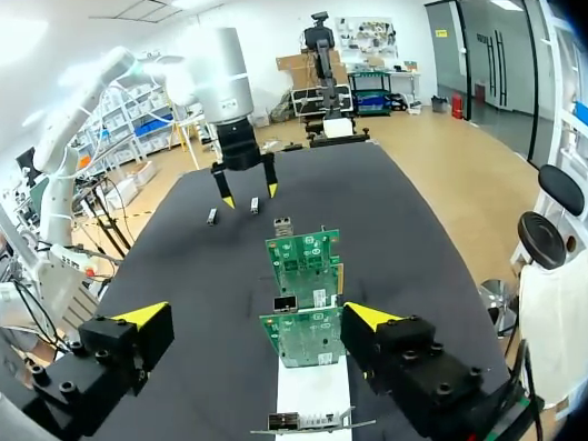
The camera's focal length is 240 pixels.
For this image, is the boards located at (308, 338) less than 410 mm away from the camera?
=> yep
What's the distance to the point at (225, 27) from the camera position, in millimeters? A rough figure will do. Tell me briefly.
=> The depth is 283 mm.
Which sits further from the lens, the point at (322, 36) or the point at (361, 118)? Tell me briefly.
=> My answer is the point at (361, 118).
